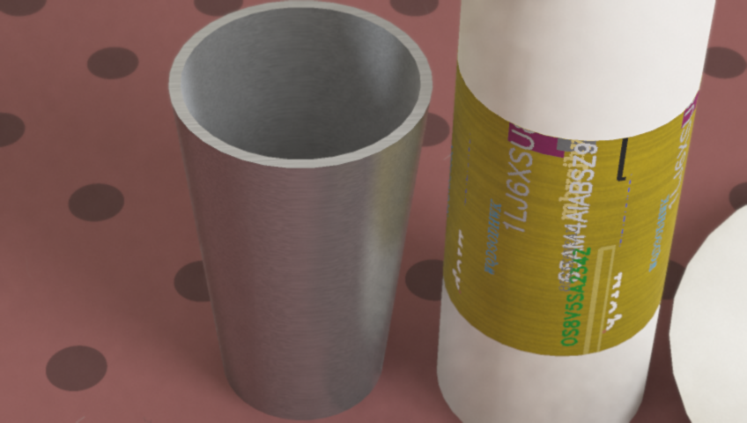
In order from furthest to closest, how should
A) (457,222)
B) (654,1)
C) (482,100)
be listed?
(457,222) > (482,100) > (654,1)

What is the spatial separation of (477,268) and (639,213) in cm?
4.7

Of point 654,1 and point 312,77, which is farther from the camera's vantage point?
point 312,77

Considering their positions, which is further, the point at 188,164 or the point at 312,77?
the point at 312,77

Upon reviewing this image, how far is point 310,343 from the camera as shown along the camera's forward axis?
49.5cm

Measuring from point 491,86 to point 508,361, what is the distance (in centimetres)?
8.9

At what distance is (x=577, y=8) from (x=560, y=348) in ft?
0.351

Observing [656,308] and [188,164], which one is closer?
[188,164]

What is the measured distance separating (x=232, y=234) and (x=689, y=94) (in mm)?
119

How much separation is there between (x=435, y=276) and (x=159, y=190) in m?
0.094

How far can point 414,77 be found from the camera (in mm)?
475

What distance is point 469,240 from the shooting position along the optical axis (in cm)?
47.7

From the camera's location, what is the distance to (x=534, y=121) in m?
0.436

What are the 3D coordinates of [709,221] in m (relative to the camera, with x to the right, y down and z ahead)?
(0.106, 0.003, 0.584)

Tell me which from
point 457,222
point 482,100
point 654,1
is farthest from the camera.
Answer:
point 457,222

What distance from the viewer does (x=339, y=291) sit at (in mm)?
481

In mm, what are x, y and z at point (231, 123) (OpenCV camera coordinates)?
(-38, -24, 502)

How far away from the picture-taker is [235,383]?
52.4cm

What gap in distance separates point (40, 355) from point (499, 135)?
6.58 inches

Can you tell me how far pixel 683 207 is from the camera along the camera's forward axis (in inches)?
23.18

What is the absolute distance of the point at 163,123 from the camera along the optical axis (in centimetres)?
61.3

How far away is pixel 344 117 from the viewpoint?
0.508 metres

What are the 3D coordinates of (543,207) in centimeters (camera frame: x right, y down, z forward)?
(4.1, -0.1, 45.2)
